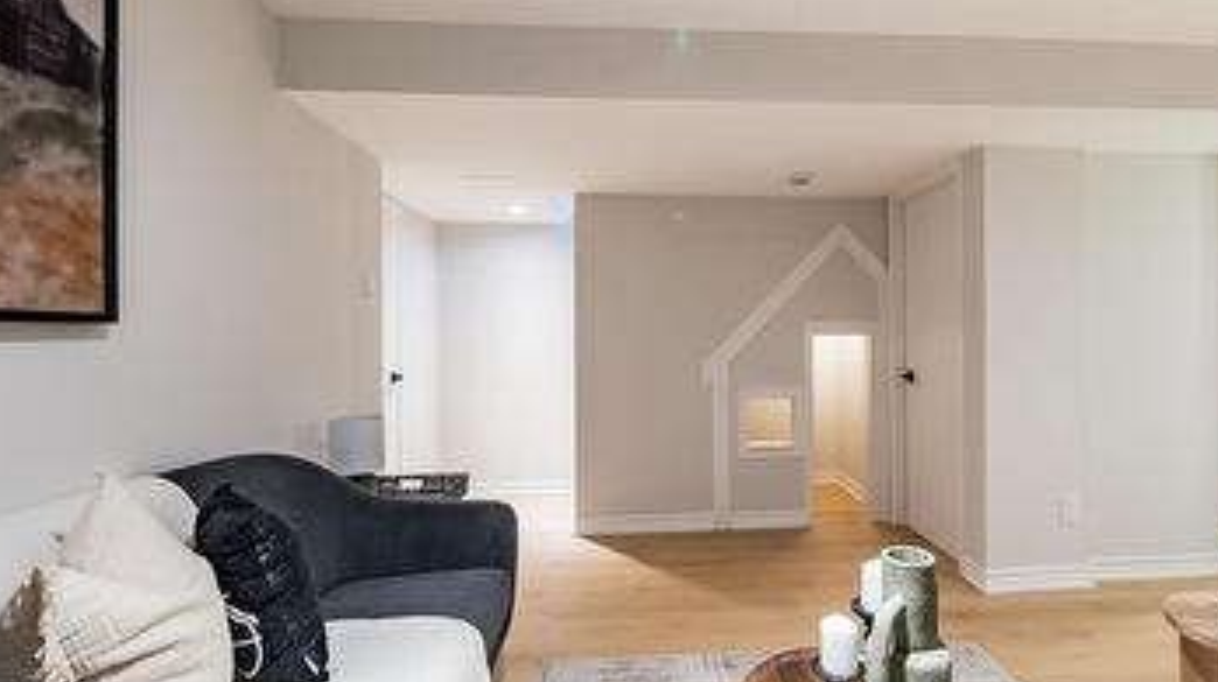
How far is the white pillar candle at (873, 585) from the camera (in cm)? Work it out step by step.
Edge pixels: (871, 558), (872, 614)
Real size ≈ 12.5 cm
Apparent size = √((872 - 871)² + (614 - 558)²) = 56 px
Focal length ≈ 680 px
Depth = focal length · real size / apparent size = 680 · 12.5 / 56 = 151.8 cm
